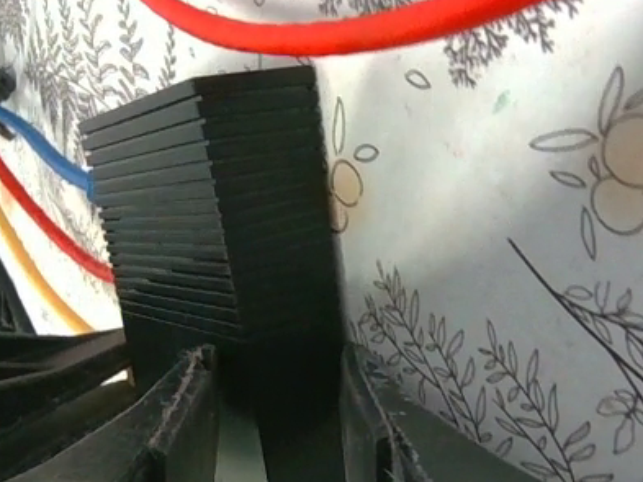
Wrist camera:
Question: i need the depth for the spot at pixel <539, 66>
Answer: 10.4 cm

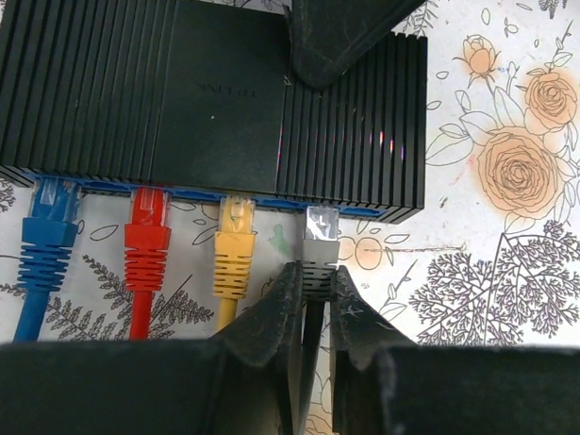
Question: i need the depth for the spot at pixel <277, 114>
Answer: 13.6 cm

